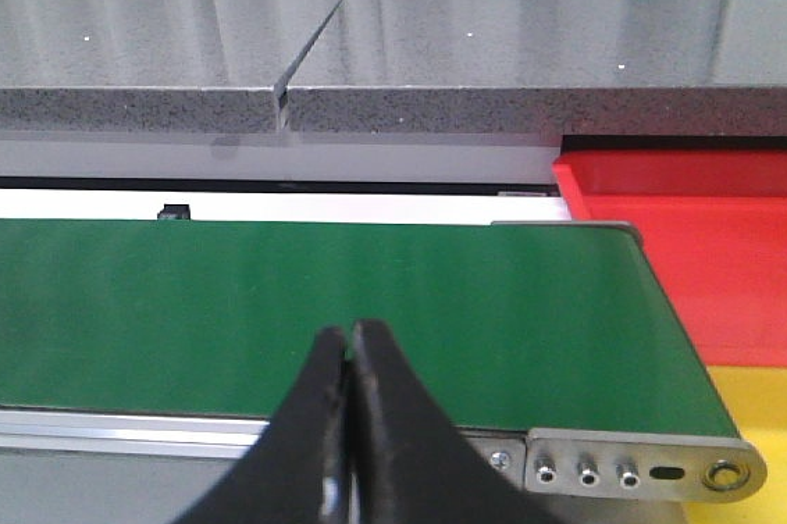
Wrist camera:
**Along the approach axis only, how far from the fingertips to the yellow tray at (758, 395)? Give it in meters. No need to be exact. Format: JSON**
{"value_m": 0.18}

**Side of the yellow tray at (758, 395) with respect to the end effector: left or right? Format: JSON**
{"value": "right"}

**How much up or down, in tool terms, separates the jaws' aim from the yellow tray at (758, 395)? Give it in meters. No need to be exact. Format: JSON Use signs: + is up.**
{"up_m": -0.14}

